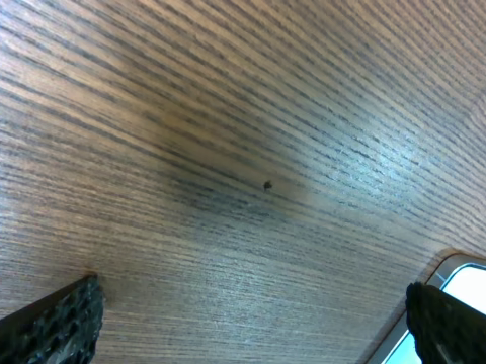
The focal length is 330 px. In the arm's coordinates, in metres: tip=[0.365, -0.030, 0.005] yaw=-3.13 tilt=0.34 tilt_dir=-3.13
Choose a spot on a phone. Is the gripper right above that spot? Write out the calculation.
Phone: at (485, 283)
Going straight down, the gripper lands at: (240, 258)
Error right in the image ≈ 0.124 m
Error up in the image ≈ -0.041 m
Image right, in the arm's axes = (cos(yaw), sin(yaw)) = (cos(-3.13), sin(-3.13)) = (-1.000, -0.012)
Image up, in the arm's axes = (-sin(yaw), cos(yaw)) = (0.012, -1.000)
Move = error right × image right + error up × image up = 0.124 × (-1.000, -0.012) + (-0.041) × (0.012, -1.000) = (-0.124, 0.040) m
New position = tip + move = (0.365, -0.030) + (-0.124, 0.040) = (0.241, 0.010) m
Distance to move = √((-0.124)² + 0.040²) = 0.130 m
Lined up (within 0.02 m)? 0.130 ≥ 0.02, so no
